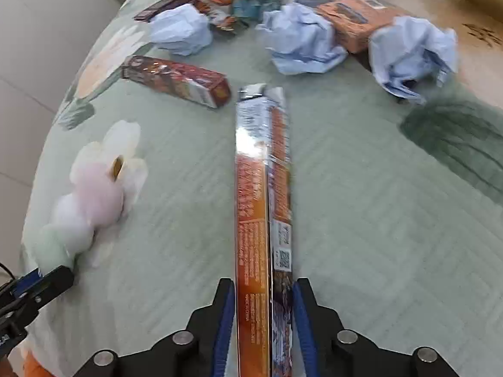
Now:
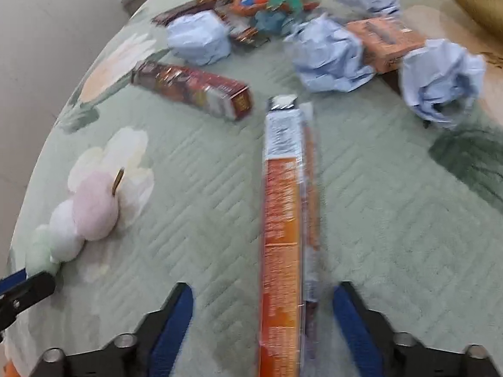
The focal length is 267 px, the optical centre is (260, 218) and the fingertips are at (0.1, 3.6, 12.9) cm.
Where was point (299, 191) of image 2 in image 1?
[266, 172]
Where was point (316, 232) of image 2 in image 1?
[287, 207]
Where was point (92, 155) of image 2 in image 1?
[91, 150]
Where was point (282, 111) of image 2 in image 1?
[250, 100]
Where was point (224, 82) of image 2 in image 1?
[203, 73]
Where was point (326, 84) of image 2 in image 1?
[298, 68]
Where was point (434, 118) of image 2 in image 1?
[403, 94]
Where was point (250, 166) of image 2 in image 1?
[229, 151]
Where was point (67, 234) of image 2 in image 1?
[76, 226]
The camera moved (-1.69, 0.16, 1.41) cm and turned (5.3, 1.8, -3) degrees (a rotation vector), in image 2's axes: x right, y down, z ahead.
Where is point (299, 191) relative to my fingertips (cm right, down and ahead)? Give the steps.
In image 1: (266, 172)
Lens distortion: small
Without the rotation = (266, 172) rotated by (-5.3, -1.8, 3) degrees = (259, 197)
Parallax in x = 259 - 299 = -40 px
Pixels from centre = 259 - 260 = -1 px
Depth = (focal length * move right - pixels from centre * move ahead) / parallax = (267 * (-1.69) - (-1) * 1.41) / (-40) = (-451.23 - (-1.41)) / (-40) = -449.82 / (-40) = 11.2 cm
Right of the camera = (x - centre x) * depth / focal length = (299 - 260) * 11.2 / 267 = 1.6 cm
Down from the camera = (y - centre y) * depth / focal length = (191 - 218) * 11.2 / 267 = -1.1 cm
Offset = (right, down, depth) - fingertips = (1.6, -1.1, 11.2) - (0.1, 3.6, 12.9) = (1.5, -4.7, -1.7) cm
Between the fingers? no
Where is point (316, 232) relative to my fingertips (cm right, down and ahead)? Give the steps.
In image 1: (287, 207)
Lens distortion: small
Without the rotation = (287, 207) rotated by (-5.3, -1.8, 3) degrees = (278, 233)
Parallax in x = 278 - 316 = -38 px
Pixels from centre = 278 - 260 = 18 px
Depth = (focal length * move right - pixels from centre * move ahead) / parallax = (267 * (-1.69) - 18 * 1.41) / (-38) = (-451.23 - 25.38) / (-38) = -476.61 / (-38) = 12.5 cm
Right of the camera = (x - centre x) * depth / focal length = (316 - 260) * 12.5 / 267 = 2.6 cm
Down from the camera = (y - centre y) * depth / focal length = (232 - 218) * 12.5 / 267 = 0.7 cm
Offset = (right, down, depth) - fingertips = (2.6, 0.7, 12.5) - (0.1, 3.6, 12.9) = (2.5, -2.9, -0.4) cm
Between the fingers? no
